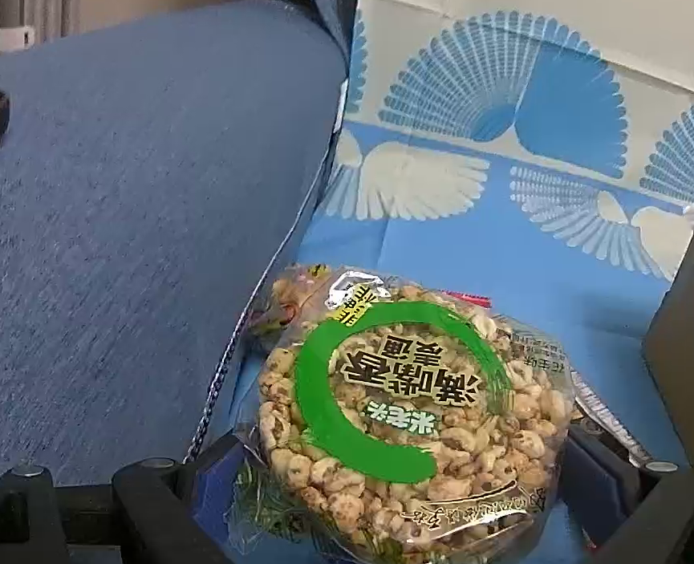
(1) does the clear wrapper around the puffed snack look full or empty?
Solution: it looks full, packed with puffed grains.
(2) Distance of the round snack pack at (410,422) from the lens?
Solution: Somewhere near 13.2 cm.
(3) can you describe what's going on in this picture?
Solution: a clear-wrapped round snack with a green ring printed on it sits near the open jaws of a dark gripper. the surface under and behind it is blue and cream with a fan-like pattern, and there's a big blue-grey fabric shape on the left. part of a brown object shows at the right edge.
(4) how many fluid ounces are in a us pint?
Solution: 16 us fluid ounces
